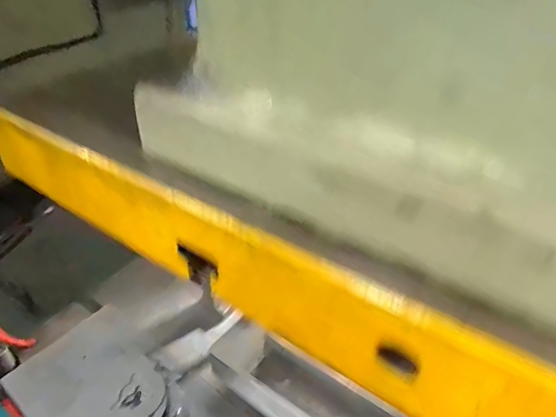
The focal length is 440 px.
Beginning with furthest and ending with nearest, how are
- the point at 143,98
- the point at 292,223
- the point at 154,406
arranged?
the point at 154,406
the point at 143,98
the point at 292,223

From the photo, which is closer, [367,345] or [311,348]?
[367,345]

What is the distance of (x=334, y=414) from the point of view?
48.2 centimetres

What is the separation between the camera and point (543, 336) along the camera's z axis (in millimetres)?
209

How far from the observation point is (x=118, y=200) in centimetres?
34.1

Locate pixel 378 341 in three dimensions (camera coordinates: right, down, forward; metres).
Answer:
(0.054, 0.071, 0.242)

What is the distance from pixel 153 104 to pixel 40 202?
8.418 feet

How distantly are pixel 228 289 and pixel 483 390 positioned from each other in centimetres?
16.3

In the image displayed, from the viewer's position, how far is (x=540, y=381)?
0.654 feet

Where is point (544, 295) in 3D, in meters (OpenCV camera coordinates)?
(0.117, 0.038, 0.203)

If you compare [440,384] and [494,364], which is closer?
[494,364]

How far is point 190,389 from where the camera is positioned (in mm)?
639

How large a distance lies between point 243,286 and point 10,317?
162.5 centimetres

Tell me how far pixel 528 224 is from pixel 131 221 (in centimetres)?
26.8

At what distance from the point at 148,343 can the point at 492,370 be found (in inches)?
24.18

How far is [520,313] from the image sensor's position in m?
0.212

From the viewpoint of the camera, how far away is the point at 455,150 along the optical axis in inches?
8.25

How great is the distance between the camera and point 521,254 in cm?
20.3

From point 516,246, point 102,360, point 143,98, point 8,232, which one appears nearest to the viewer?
point 516,246

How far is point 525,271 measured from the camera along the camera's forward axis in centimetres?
20.5

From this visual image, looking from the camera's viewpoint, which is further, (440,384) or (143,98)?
(143,98)

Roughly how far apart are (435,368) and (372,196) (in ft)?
0.299

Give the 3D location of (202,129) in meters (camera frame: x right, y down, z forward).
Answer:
(-0.053, -0.055, 0.306)
